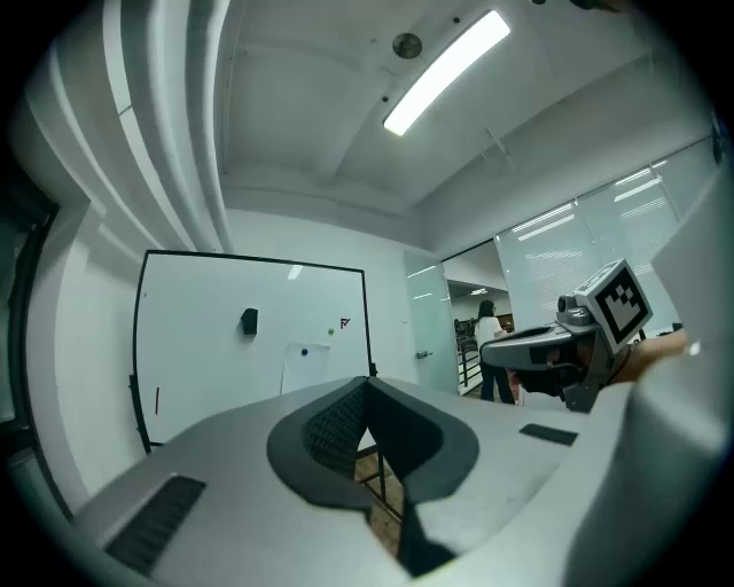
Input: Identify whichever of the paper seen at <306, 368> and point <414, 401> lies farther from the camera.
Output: paper seen at <306, 368>
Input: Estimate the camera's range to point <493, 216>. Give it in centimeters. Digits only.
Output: 203.2
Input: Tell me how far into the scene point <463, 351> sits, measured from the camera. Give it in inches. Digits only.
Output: 104.4
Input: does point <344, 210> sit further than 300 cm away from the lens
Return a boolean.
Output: False
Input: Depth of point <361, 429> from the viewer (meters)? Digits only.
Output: 0.093
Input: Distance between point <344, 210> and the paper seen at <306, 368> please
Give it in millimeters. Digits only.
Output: 2084
